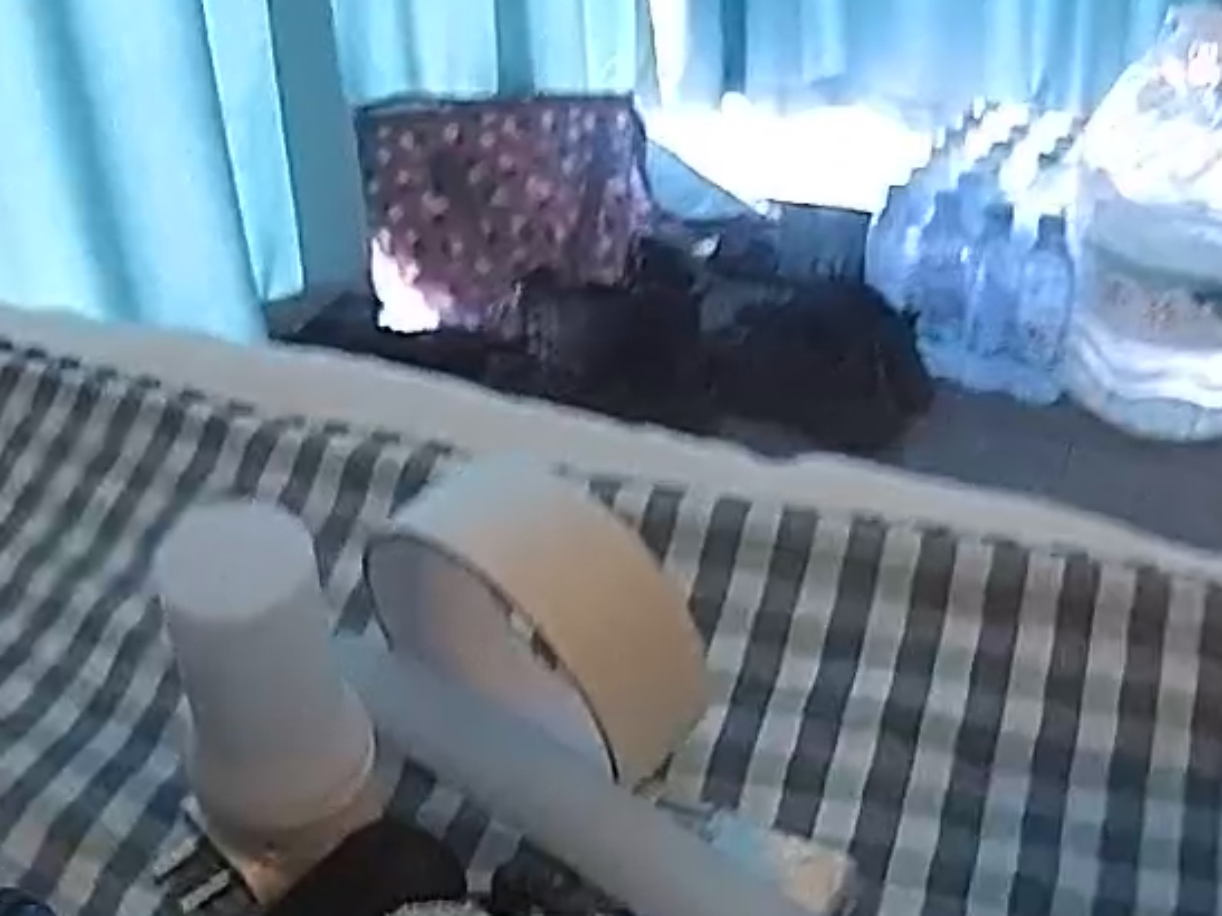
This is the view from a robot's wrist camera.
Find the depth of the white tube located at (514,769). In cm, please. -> ~28.8 cm
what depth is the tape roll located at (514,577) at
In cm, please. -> ~26.8 cm
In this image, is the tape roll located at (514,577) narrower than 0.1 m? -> yes
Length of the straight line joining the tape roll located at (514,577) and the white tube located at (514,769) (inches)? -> ~1.8 in
